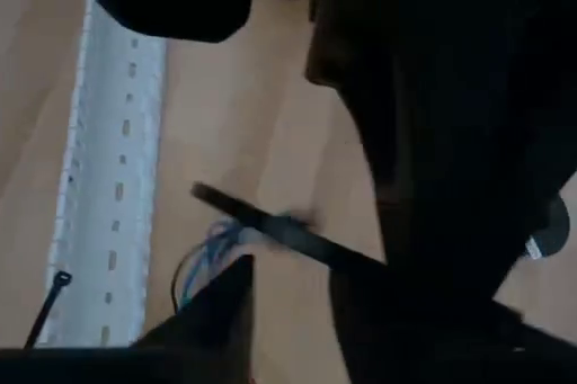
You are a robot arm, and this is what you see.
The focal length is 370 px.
(1) I want to know how far the white slotted strip is from the camera.
Solution: Approximately 26.0 cm
(2) In which direction and by how much should the end effector translate sideways to align with the white slotted strip?
Solution: Left 12.0 cm
